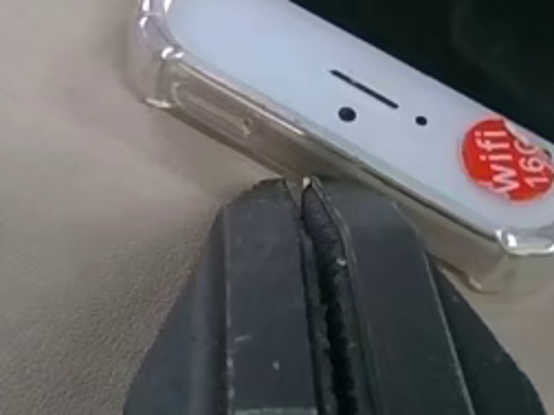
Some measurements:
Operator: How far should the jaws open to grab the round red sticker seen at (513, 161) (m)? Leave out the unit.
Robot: 0.011
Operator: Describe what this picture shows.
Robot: Dark gripper jaws are next to a white smartphone in a clear case with a round red sticker, lying on a beige surface.
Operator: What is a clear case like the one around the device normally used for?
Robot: Protecting a phone
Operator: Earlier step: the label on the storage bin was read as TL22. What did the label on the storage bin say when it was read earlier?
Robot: TL22
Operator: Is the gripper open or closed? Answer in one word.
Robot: Closed
